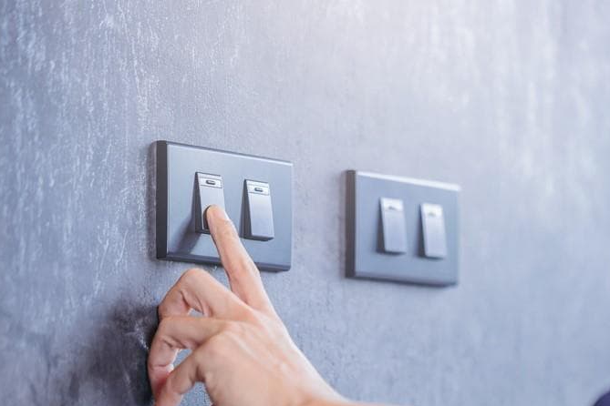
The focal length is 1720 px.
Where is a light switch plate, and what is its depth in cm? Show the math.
Pixel: (235, 203)
Edges: (155, 187), (292, 222)
Apparent span = √((292 − 155)² + (222 − 187)²) = 141 px
Actual span ≈ 10.5 cm
Depth = focal length × actual span ÷ apparent span = 1720 × 10.5 ÷ 141 = 128.1 cm
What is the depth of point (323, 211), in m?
1.39
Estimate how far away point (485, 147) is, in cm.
153.7
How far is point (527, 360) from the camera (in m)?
1.57
